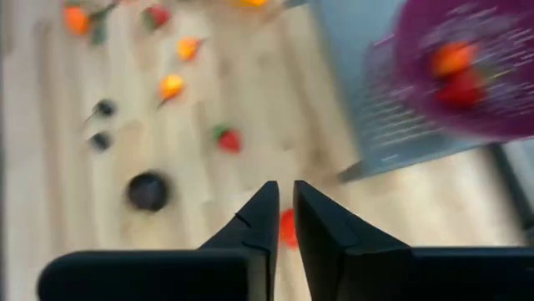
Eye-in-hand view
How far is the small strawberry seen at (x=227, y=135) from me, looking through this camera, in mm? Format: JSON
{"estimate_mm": 396}
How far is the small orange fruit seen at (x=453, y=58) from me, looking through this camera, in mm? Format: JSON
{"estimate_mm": 245}
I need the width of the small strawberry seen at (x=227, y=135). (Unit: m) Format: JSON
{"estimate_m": 0.034}
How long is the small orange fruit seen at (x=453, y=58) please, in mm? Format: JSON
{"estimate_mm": 46}
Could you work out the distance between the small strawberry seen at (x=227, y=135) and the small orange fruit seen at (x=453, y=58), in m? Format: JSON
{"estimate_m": 0.279}
